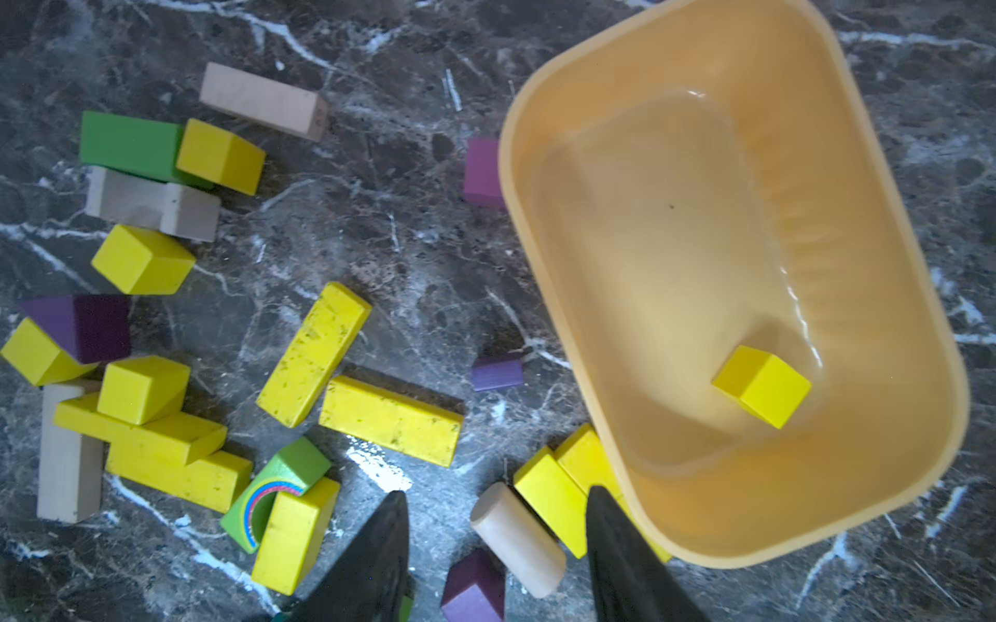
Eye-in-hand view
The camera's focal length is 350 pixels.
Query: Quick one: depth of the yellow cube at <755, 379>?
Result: The camera is 195 mm from the yellow cube at <755, 379>.
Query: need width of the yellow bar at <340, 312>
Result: Close to 32 mm.
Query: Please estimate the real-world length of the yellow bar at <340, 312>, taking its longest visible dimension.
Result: Estimated 93 mm.
